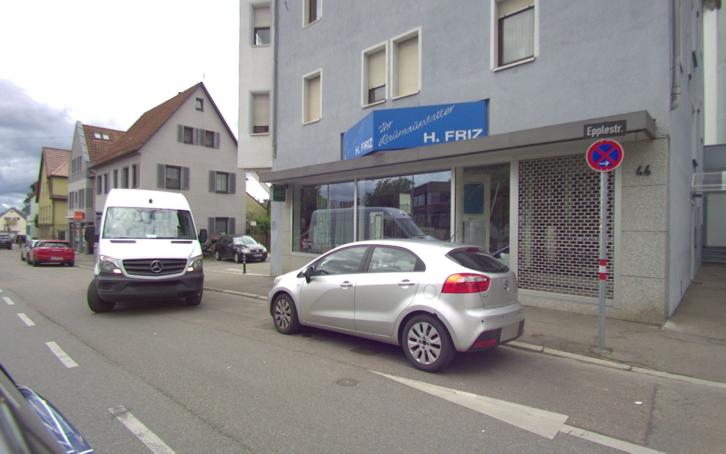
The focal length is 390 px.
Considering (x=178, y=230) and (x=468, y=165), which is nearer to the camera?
(x=468, y=165)

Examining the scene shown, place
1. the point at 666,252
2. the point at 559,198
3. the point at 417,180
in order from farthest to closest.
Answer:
1. the point at 417,180
2. the point at 559,198
3. the point at 666,252

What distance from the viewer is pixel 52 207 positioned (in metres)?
44.4

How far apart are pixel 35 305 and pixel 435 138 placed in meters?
9.37

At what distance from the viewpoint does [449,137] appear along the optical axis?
27.9ft

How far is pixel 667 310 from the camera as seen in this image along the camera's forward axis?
6.15 meters

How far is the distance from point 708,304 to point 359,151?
8.02 metres

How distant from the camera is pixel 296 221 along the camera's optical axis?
13.1m

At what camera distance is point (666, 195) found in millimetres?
6138

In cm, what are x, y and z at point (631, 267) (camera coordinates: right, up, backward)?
(546, -80, -792)

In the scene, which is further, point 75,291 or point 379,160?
point 75,291

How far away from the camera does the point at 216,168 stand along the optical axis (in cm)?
2715

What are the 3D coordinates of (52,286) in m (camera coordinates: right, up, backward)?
(-9.67, -1.81, -12.07)

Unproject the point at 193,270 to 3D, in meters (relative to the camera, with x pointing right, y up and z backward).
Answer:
(-3.42, -0.86, -7.84)

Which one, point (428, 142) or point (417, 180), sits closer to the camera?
point (428, 142)

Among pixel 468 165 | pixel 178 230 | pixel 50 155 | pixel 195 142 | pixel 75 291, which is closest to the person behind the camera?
pixel 468 165

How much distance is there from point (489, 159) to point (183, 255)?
21.4ft

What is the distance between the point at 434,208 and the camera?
13760mm

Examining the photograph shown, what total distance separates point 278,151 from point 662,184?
10.8 metres

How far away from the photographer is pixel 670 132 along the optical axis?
6164mm

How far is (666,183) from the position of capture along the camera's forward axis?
20.3 feet

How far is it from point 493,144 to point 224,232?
23.9 metres

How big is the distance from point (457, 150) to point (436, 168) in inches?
54.0
